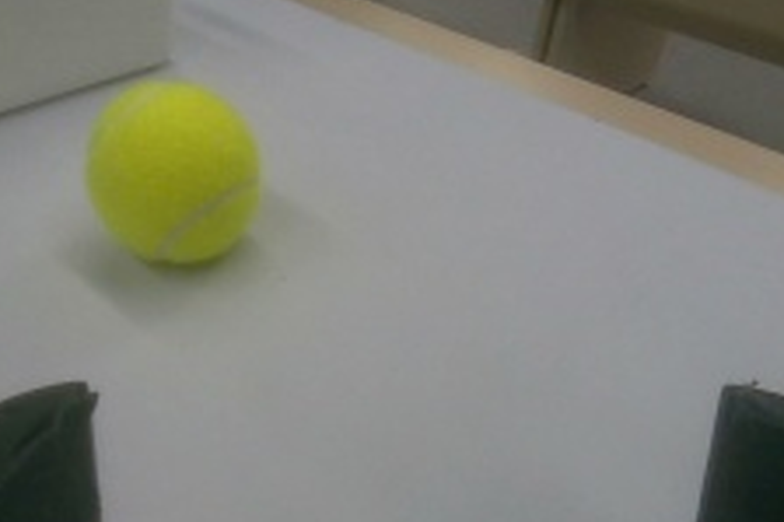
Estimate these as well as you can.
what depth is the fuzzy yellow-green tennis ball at 26.2 cm
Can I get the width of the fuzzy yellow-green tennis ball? 6.0 cm
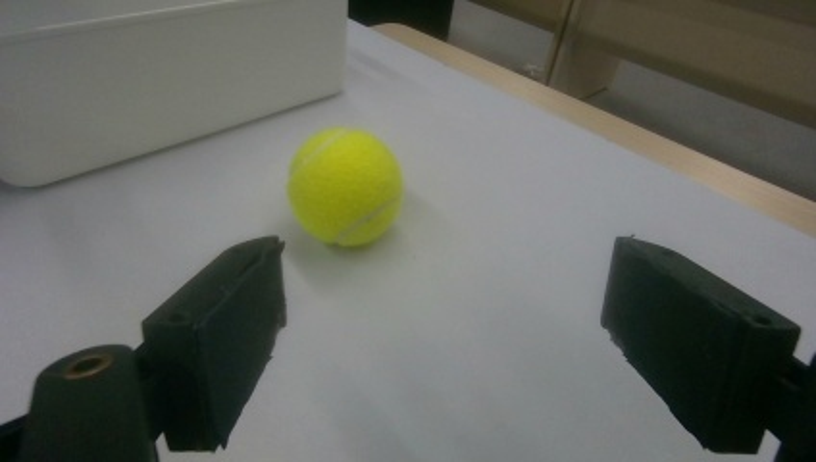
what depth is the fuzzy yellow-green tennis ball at 21.3 cm
